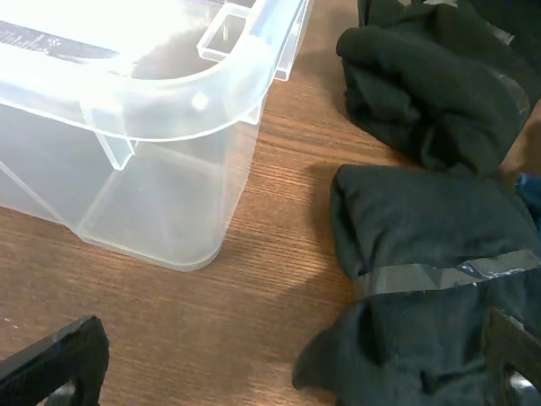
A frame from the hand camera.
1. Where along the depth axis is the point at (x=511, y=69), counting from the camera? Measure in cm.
23.8 cm
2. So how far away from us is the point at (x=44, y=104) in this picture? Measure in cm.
10.4 cm
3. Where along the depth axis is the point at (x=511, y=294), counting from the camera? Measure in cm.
16.0 cm
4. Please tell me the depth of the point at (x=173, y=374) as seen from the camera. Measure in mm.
171 mm
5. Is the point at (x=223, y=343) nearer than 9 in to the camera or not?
Yes
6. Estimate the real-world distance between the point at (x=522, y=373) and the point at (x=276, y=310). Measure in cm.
13.2 cm
